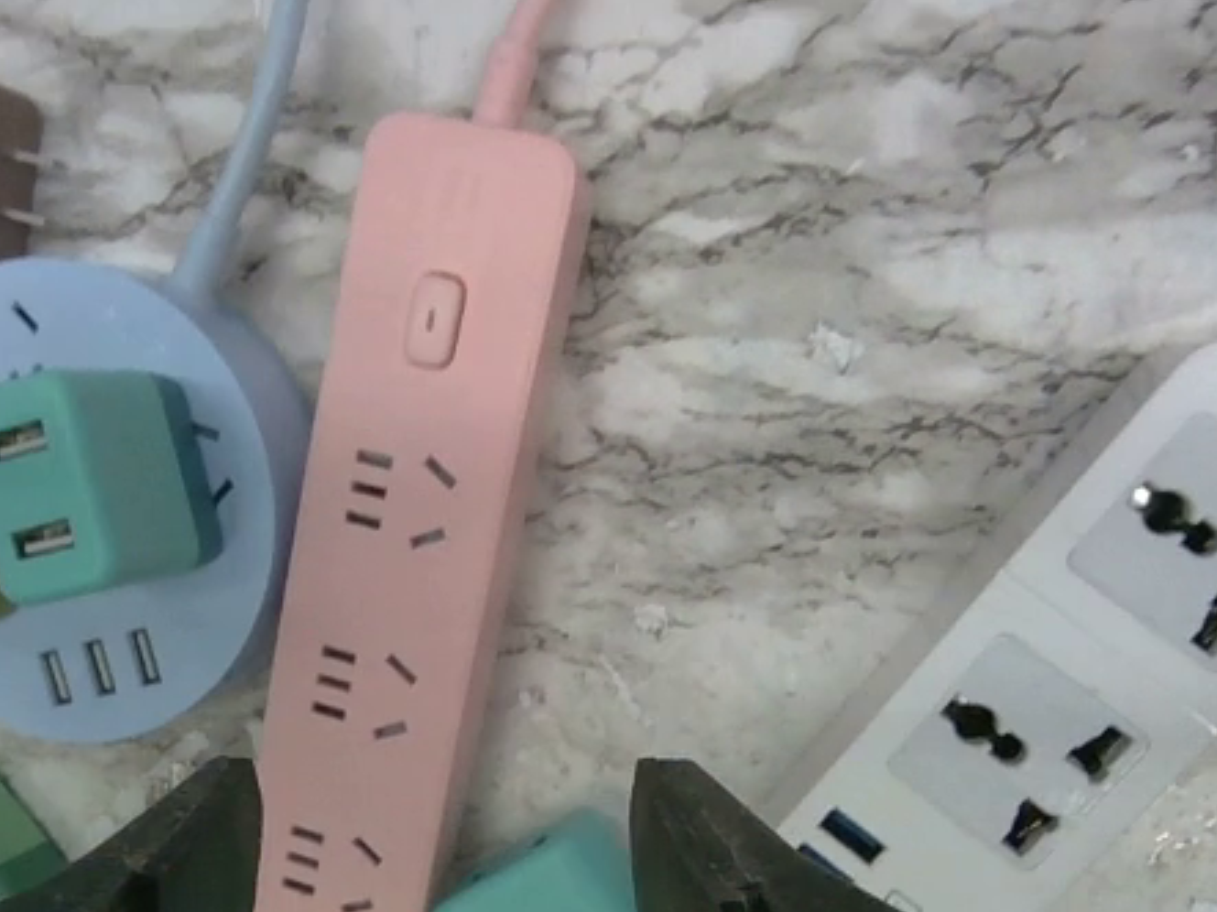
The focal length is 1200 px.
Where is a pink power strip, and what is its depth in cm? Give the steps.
Position in the image: (388, 600)
Edges: (295, 535), (511, 575)
Size in the image = sqrt((511 - 295)^2 + (575 - 535)^2) = 220 px
Real size: about 4.6 cm
Distance = focal length * real size / size in the image = 1200 * 4.6 / 220 = 25.1 cm
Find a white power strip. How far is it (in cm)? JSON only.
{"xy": [1116, 657], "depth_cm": 21.4}
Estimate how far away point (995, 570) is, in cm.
21.9
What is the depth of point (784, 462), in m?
0.25
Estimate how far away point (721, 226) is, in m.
0.25
